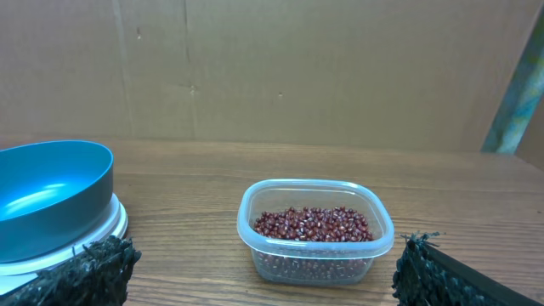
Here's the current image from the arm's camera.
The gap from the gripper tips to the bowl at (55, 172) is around 39.2 cm.
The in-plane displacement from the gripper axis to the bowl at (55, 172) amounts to 28.7 cm left and 10.6 cm down.
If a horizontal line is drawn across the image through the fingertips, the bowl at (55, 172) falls above it.
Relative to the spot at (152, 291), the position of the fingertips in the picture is higher.
